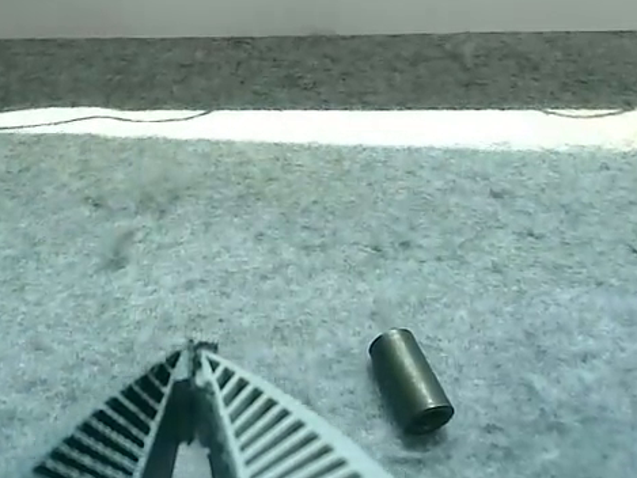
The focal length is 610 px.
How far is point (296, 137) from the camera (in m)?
0.348
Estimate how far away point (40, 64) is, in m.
0.419
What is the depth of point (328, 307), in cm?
25.8
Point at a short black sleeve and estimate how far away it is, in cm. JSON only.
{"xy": [410, 380], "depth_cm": 21.5}
